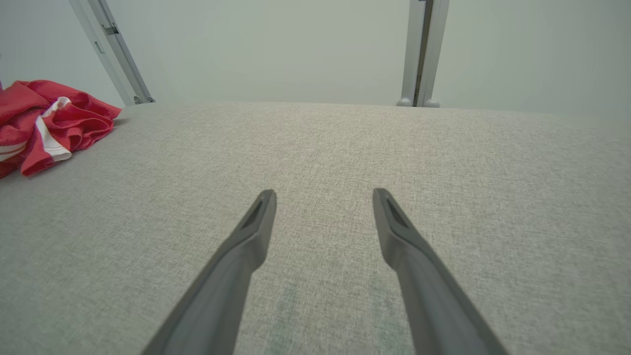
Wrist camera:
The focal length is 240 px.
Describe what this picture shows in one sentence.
The two dark fingers of a gripper reach over a plain light-grey surface, with a crumpled red and white cloth at the left and a pale wall or panel with metal posts behind.
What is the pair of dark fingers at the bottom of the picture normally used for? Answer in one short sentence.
They are used for gripping and picking up objects.
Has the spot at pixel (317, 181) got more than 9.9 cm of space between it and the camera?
Yes.
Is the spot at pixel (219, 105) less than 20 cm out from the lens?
No.
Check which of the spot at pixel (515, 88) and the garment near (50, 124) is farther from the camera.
The spot at pixel (515, 88).
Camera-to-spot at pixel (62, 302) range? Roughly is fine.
Approx. 15 cm.
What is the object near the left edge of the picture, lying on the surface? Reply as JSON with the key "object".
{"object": "crumpled red and white cloth"}
